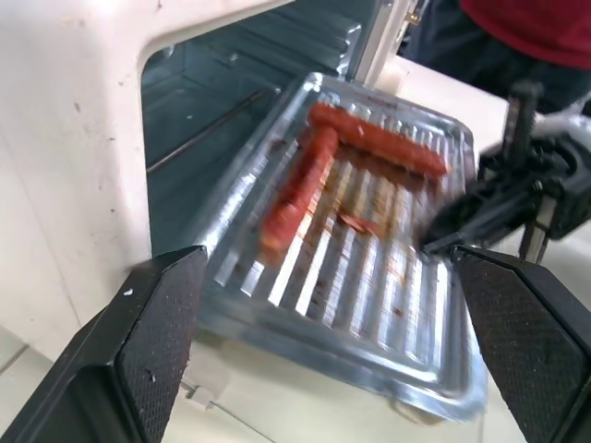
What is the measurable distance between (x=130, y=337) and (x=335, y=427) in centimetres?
17.0

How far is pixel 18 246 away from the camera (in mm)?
98

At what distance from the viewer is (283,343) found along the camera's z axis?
0.156 metres

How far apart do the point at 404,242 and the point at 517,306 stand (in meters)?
0.137

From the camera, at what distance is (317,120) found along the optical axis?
25.4cm

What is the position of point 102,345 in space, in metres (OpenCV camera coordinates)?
(-0.032, 0.020, 0.060)

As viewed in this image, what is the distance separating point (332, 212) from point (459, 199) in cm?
7.2

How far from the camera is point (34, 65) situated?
0.061 metres

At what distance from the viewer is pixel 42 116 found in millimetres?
67

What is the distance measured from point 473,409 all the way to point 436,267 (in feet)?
0.238

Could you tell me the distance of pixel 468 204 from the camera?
0.200 metres

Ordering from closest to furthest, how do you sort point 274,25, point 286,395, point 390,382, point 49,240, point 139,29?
point 139,29
point 49,240
point 390,382
point 286,395
point 274,25

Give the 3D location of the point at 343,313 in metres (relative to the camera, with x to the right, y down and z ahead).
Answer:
(0.022, 0.043, 0.173)

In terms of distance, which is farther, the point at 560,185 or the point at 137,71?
the point at 560,185

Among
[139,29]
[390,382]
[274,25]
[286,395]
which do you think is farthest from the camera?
[274,25]

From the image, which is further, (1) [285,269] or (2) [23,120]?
(1) [285,269]

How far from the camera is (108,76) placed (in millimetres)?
64

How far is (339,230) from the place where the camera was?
20.8cm

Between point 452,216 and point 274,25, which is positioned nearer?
point 452,216

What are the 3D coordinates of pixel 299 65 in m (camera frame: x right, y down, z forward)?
(0.003, -0.135, 0.311)

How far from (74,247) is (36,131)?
0.031 m

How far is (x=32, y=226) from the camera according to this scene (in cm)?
8.9

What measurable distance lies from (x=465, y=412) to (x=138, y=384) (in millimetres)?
139
